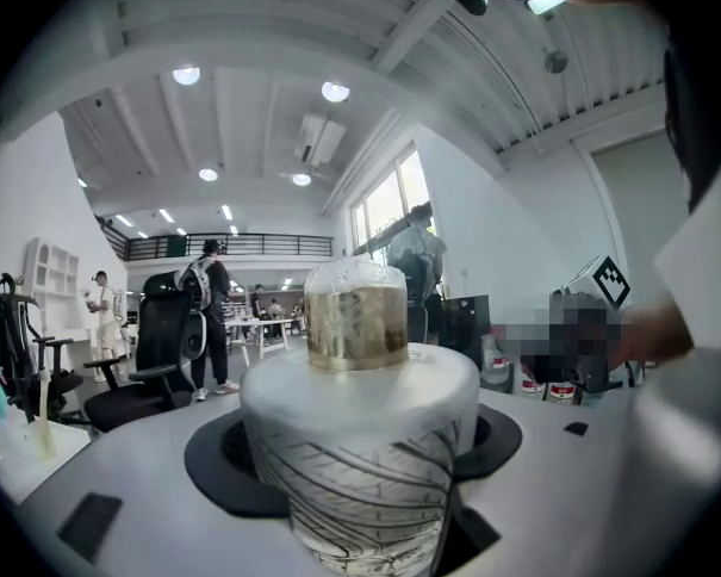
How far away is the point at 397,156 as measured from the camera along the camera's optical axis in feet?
12.578

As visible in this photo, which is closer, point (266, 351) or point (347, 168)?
point (266, 351)

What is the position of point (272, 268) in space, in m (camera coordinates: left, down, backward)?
(3.029, -0.689, -5.803)

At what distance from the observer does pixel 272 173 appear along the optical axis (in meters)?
5.250

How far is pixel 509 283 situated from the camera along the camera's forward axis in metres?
1.898

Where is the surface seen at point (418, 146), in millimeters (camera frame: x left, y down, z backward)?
(-1147, -2810, -2930)

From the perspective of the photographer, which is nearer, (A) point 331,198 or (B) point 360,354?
(B) point 360,354

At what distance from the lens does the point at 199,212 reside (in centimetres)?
499.5

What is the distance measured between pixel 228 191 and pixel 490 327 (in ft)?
26.893

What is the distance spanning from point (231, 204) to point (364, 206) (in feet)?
15.829

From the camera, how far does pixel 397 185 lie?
13.288 ft

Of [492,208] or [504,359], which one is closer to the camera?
[504,359]

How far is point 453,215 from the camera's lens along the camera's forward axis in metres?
2.538

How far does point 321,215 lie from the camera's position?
6734 millimetres

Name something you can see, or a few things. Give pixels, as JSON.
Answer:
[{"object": "bottle", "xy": [360, 464]}]

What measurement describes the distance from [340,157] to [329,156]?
545 millimetres

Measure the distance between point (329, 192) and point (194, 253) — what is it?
542.5 centimetres

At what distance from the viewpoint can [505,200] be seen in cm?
181.3
